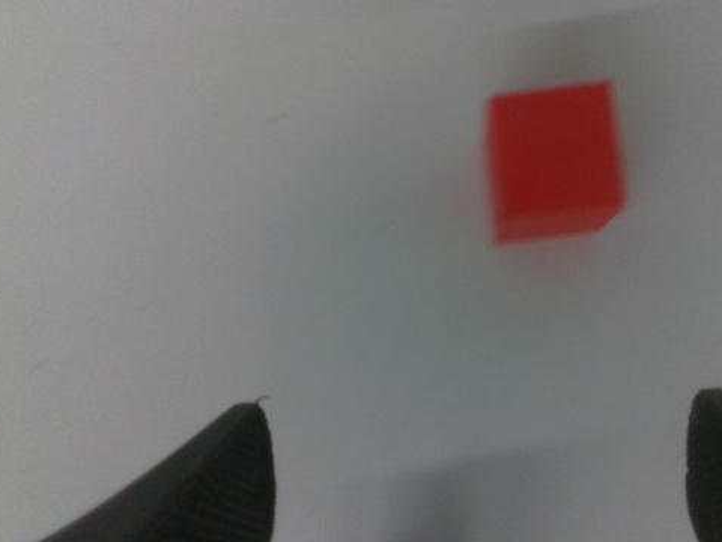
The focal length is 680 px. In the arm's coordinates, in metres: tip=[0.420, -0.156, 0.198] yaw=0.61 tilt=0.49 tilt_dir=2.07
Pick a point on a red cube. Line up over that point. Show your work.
Red cube: pixel (554, 133)
Where the gripper would land: (448, 393)
Gap right in the picture ≈ 0.042 m
Gap up in the picture ≈ 0.101 m
Picture right, in the arm's axes = (cos(yaw), sin(yaw)) = (cos(0.61), sin(0.61)) = (0.820, 0.573)
Picture up, in the arm's axes = (-sin(yaw), cos(yaw)) = (-0.573, 0.820)
Move = gap right × picture right + gap up × picture up = 0.042 × (0.820, 0.573) + 0.101 × (-0.573, 0.820) = (-0.023, 0.107) m
New position = tip + move = (0.420, -0.156) + (-0.023, 0.107) = (0.397, -0.049) m
Length of the move = √((-0.023)² + 0.107²) = 0.109 m
Lined up before moving (within 0.02 m)? 0.109 ≥ 0.02, so no
